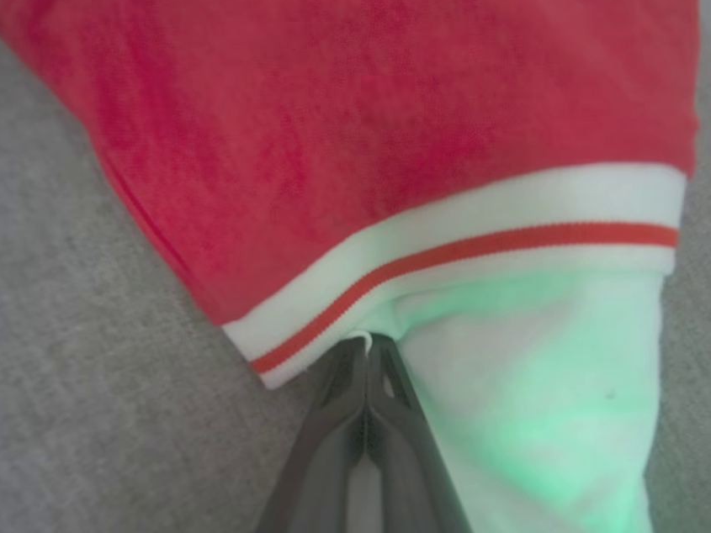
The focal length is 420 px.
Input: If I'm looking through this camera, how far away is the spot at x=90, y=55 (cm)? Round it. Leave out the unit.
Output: 8
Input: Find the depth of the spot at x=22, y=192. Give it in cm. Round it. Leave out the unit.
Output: 7
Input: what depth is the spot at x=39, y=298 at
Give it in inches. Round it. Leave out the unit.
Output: 3
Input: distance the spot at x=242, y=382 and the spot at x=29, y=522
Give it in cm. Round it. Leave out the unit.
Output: 4
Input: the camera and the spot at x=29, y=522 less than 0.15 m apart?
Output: yes
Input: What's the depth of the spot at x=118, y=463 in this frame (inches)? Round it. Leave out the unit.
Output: 3
